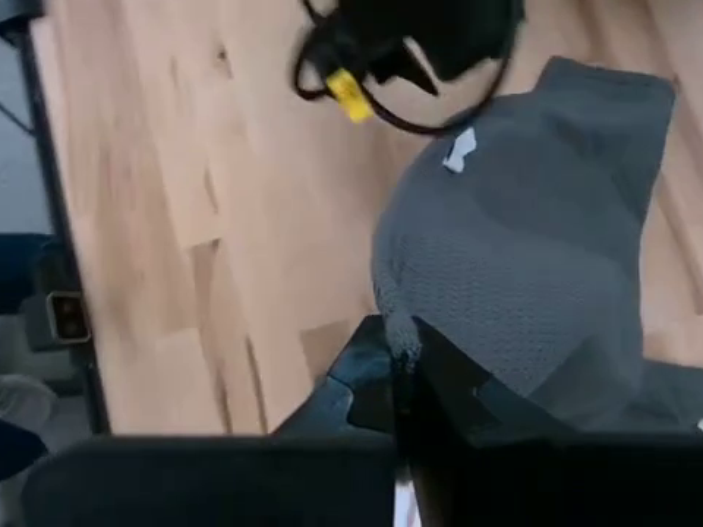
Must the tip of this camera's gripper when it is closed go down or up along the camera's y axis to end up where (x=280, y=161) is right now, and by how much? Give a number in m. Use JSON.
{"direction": "up", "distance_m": 0.114}

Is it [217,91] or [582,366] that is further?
[217,91]

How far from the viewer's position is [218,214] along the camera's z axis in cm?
43.8

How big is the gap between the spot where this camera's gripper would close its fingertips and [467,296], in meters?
0.271

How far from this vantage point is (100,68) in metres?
0.463

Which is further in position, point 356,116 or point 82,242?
point 82,242

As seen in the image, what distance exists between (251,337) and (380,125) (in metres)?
0.227

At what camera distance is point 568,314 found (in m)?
0.372

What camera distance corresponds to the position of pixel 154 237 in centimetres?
43.7

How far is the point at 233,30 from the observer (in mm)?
461

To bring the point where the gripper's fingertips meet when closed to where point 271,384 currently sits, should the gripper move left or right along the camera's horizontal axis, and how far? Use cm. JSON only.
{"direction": "left", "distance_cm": 8.0}

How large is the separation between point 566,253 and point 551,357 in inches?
3.39

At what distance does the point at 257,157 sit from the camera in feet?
1.456

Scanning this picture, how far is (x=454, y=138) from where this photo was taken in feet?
1.354

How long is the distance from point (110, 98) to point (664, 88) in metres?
0.521

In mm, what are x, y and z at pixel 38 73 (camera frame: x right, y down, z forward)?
(-311, -189, 465)

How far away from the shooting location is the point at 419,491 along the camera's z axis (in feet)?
0.273

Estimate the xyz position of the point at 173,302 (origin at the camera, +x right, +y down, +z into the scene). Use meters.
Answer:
(-0.162, 0.035, 0.428)

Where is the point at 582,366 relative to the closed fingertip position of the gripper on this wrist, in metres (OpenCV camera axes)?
(0.170, 0.062, 0.260)

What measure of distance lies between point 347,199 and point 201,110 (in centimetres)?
16.8

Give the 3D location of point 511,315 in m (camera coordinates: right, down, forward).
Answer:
(0.123, 0.040, 0.364)

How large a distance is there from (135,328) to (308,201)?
195mm

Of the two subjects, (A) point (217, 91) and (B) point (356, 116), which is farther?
(A) point (217, 91)

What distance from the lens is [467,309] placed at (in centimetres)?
36.5
